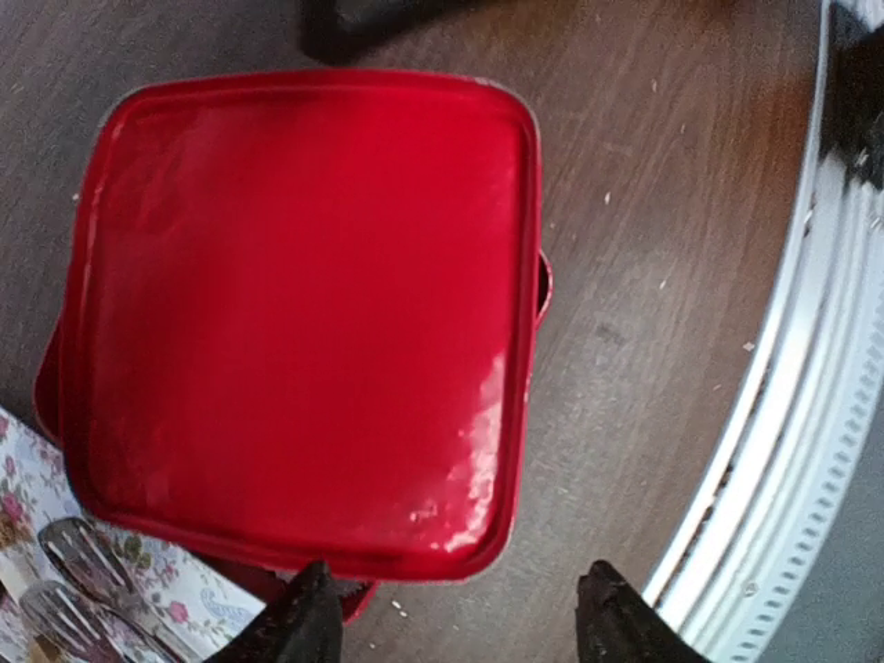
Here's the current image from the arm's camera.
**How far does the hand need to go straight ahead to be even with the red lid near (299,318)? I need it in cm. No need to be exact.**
8 centimeters.

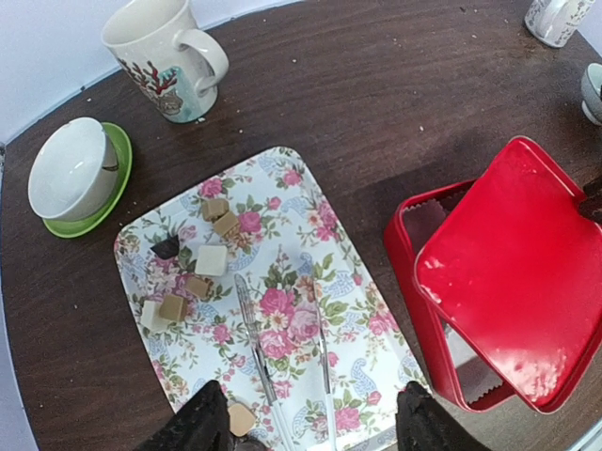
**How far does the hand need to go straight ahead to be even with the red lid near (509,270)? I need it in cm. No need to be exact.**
12 centimeters.

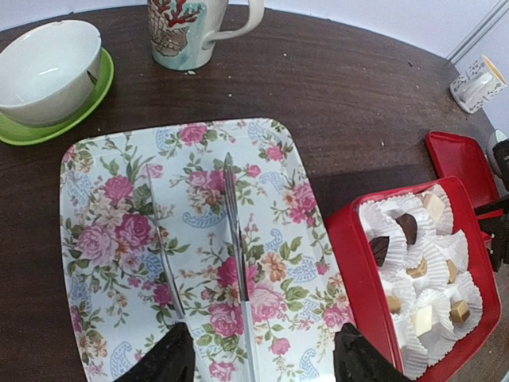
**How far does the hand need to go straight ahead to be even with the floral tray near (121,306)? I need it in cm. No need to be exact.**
6 centimeters.

